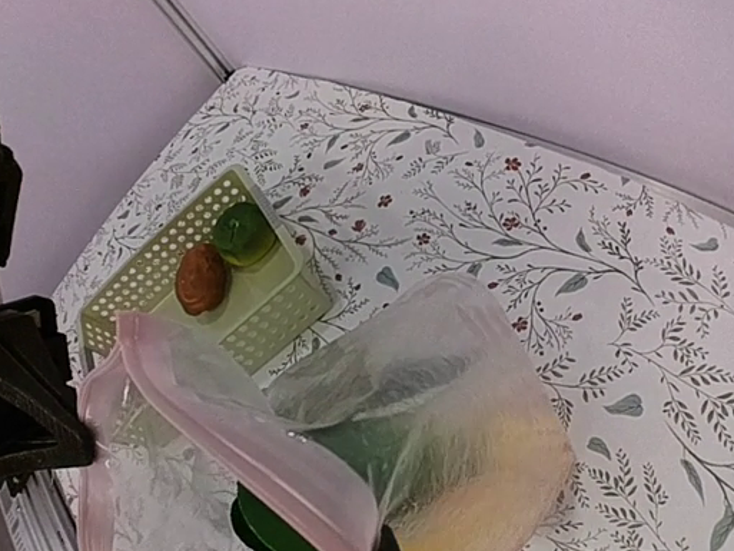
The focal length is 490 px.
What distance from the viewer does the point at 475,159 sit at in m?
0.517

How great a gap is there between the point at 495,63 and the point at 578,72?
0.315ft

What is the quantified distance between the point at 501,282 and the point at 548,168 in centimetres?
13.8

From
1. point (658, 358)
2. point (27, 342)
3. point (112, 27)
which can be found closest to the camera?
point (27, 342)

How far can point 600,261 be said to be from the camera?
1.328 feet

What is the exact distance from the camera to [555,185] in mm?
459

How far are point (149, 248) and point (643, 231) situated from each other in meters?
0.544

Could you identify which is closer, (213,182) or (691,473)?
(691,473)

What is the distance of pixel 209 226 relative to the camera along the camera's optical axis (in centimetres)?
58.6

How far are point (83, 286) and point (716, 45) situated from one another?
2.920 feet

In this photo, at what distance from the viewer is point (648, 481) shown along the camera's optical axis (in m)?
0.304

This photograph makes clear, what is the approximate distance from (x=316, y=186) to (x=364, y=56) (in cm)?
18.8

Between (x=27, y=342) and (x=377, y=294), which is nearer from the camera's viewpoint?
(x=27, y=342)

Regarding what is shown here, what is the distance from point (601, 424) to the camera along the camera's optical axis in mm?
341

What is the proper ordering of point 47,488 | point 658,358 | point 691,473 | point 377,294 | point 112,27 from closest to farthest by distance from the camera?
point 691,473
point 658,358
point 377,294
point 47,488
point 112,27

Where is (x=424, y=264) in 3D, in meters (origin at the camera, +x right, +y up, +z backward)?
(0.056, 0.011, -0.481)

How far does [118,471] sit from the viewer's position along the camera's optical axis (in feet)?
0.498

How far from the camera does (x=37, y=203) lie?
735 millimetres

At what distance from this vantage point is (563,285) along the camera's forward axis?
409mm

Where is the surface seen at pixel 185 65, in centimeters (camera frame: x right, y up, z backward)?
(-35.0, 41.1, -84.4)

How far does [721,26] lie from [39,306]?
0.463m

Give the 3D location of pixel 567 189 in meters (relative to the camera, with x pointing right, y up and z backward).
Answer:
(0.199, 0.086, -0.453)

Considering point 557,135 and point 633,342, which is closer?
point 633,342
